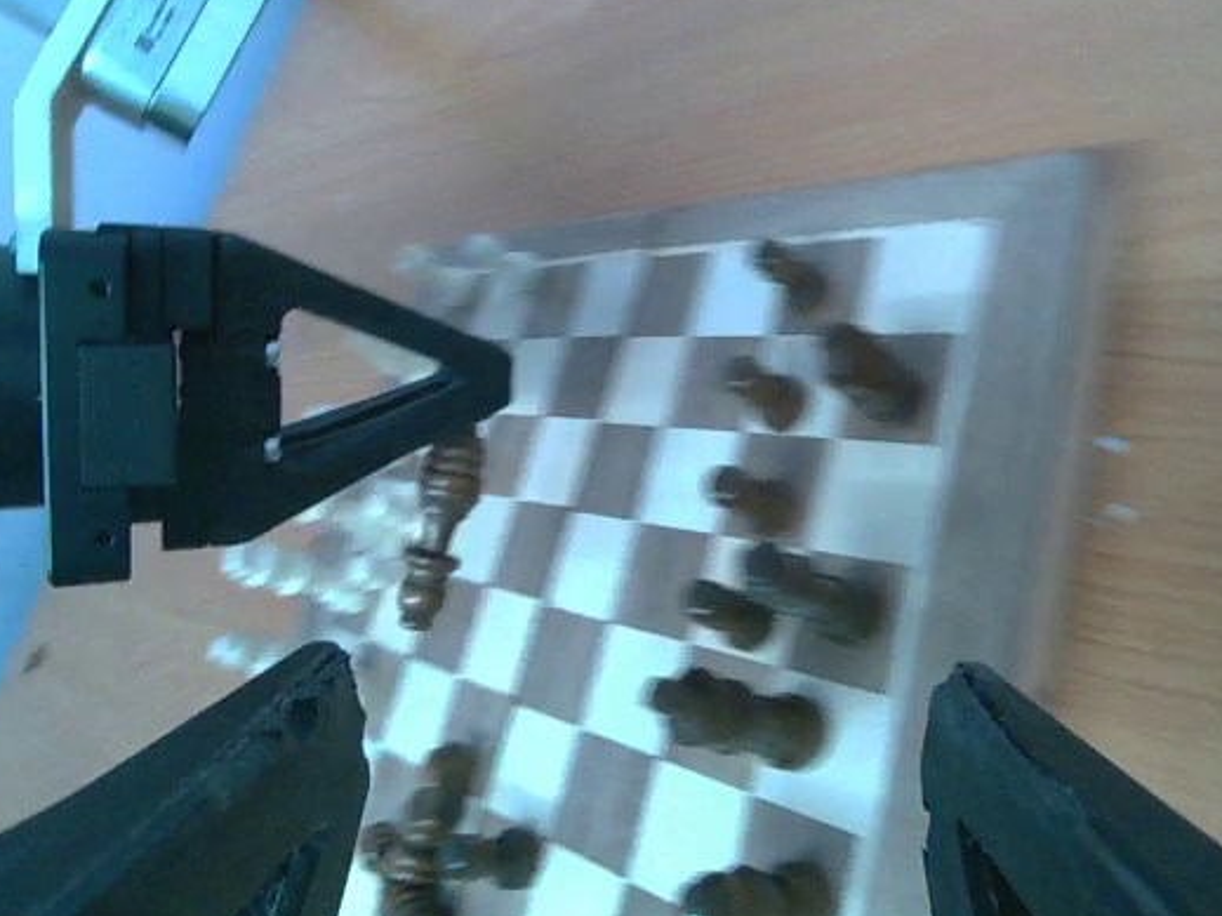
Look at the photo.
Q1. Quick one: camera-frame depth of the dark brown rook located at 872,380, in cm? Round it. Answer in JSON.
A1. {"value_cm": 22}

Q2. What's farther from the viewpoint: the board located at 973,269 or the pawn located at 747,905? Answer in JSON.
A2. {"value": "board"}

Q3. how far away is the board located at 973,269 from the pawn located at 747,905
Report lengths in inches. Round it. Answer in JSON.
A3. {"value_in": 6}

